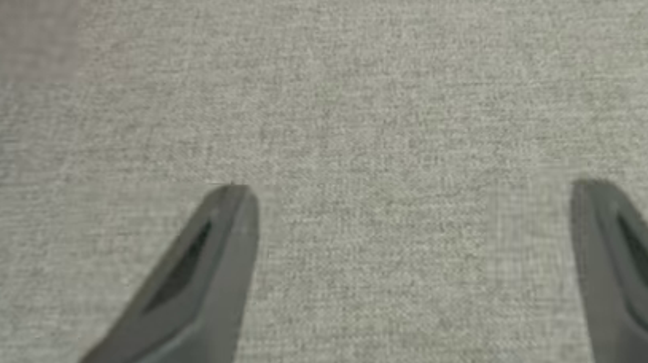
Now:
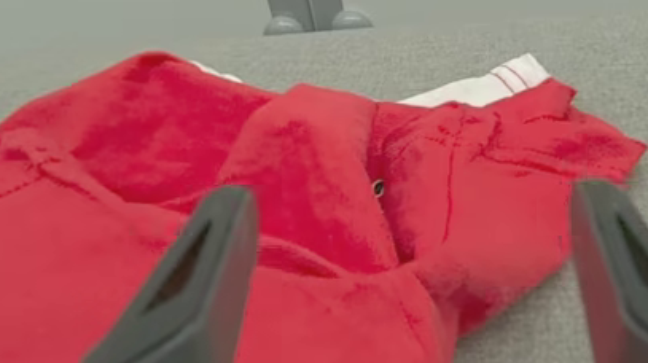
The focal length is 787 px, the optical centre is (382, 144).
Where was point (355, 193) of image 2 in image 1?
moved
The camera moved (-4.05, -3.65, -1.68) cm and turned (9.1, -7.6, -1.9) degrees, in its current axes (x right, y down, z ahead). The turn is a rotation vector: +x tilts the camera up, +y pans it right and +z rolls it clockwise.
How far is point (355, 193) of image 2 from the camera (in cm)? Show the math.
Same point in image 1: it moved, so can't triangulate
Depth ≈ 20.3 cm
